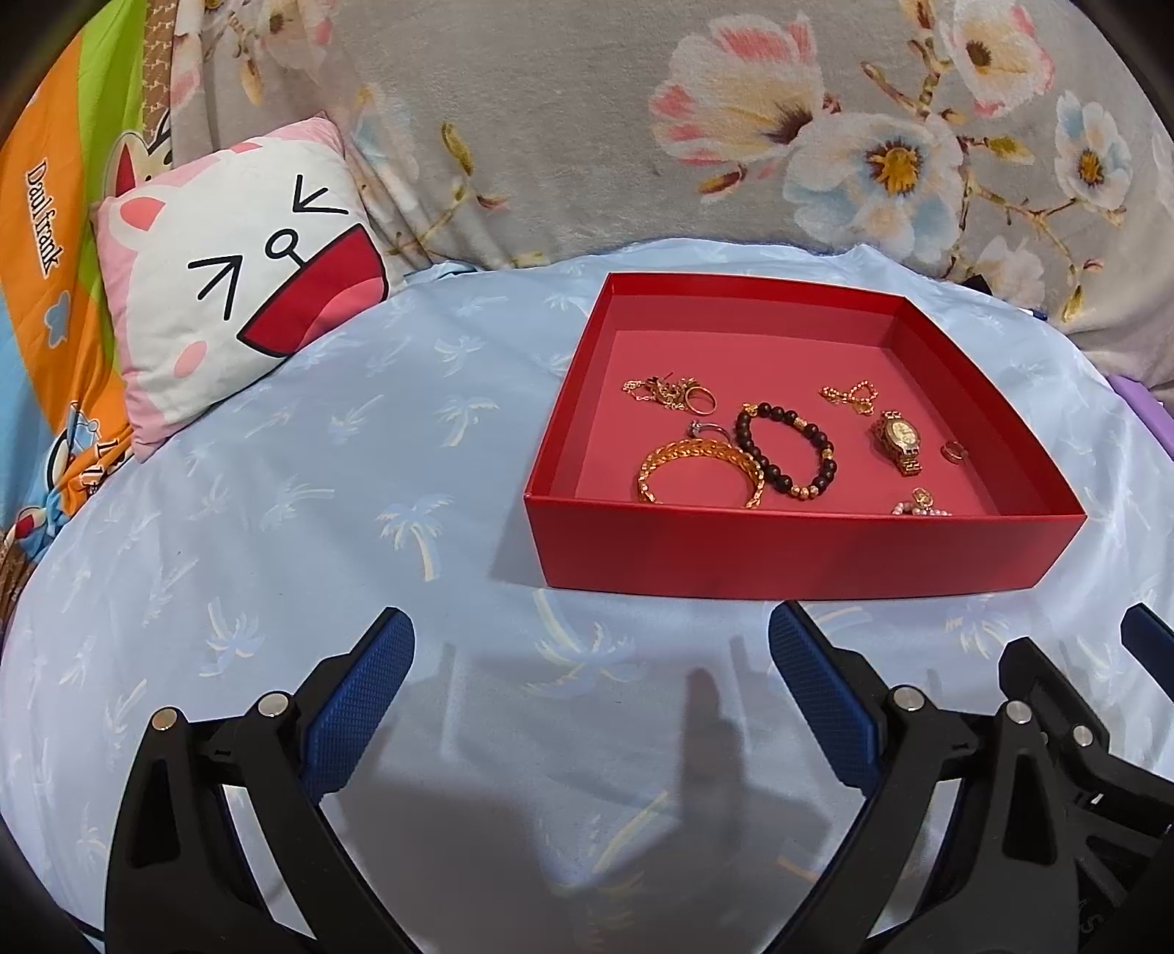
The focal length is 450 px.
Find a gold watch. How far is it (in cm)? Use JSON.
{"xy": [899, 439], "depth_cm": 20.0}
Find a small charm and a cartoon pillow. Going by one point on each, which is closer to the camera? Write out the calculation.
Small charm: at (666, 392), depth ≈ 26.4 cm
Cartoon pillow: at (242, 253), depth ≈ 30.7 cm
Comparison: 26.4 < 30.7
Closer to the camera: small charm
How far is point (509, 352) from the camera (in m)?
0.322
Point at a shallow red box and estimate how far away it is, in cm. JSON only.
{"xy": [756, 339], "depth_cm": 31.6}
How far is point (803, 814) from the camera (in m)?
0.096
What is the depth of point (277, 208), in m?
0.325
